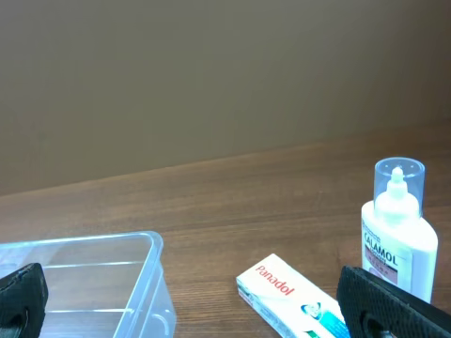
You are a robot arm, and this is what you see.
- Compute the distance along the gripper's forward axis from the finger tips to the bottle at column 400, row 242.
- 100 millimetres
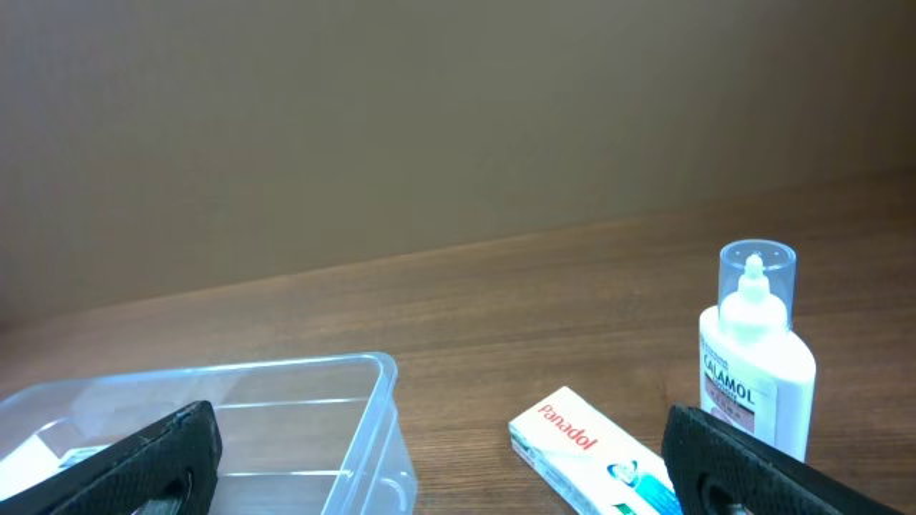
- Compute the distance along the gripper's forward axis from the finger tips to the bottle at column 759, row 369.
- 100 millimetres
